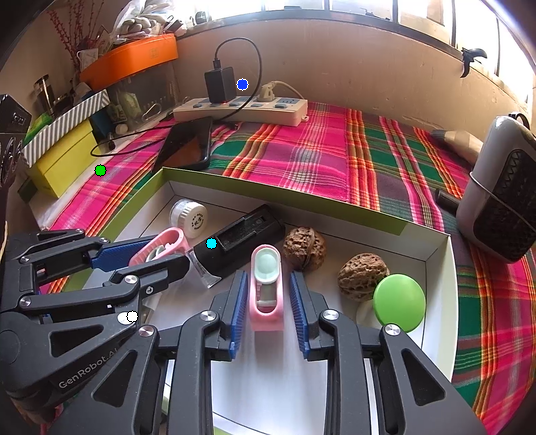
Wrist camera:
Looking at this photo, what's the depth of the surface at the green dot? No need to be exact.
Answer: 26 cm
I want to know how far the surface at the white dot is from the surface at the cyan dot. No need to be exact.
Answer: 7 cm
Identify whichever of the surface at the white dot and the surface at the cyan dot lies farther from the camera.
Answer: The surface at the cyan dot
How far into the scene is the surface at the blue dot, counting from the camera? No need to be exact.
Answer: 40 cm
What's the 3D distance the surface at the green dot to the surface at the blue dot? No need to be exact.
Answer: 36 cm
